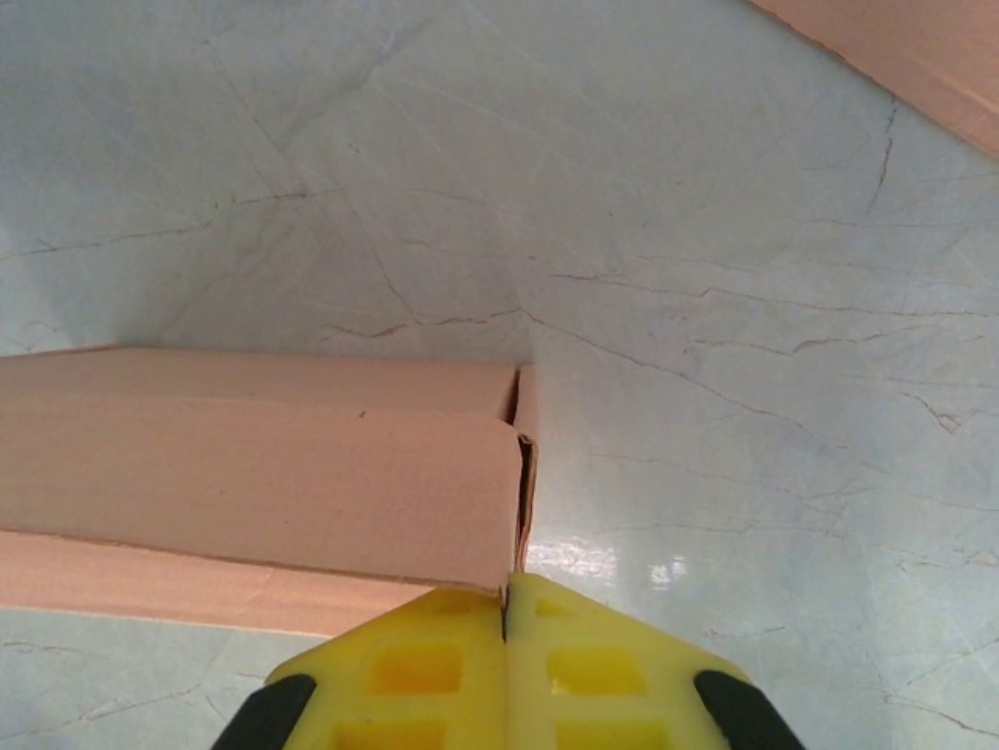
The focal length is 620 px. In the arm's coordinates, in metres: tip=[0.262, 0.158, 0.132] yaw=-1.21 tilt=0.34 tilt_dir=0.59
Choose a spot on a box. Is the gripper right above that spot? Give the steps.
Box: at (289, 492)
Going straight down, the gripper lands at: (528, 433)
Gap right in the picture ≈ -0.029 m
Gap up in the picture ≈ 0.019 m, after correcting for the viewing angle (in raw pixels, the point is below the landing spot)
Picture right, in the arm's axes = (cos(yaw), sin(yaw)) = (cos(-1.21), sin(-1.21)) = (0.353, -0.936)
Picture up, in the arm's axes = (-sin(yaw), cos(yaw)) = (0.936, 0.353)
Move = gap right × picture right + gap up × picture up = -0.029 × (0.353, -0.936) + 0.019 × (0.936, 0.353) = (0.008, 0.034) m
New position = tip + move = (0.262, 0.158) + (0.008, 0.034) = (0.270, 0.192) m
Distance to move = √(0.008² + 0.034²) = 0.035 m
Lined up (within 0.02 m)? 0.035 ≥ 0.02, so no
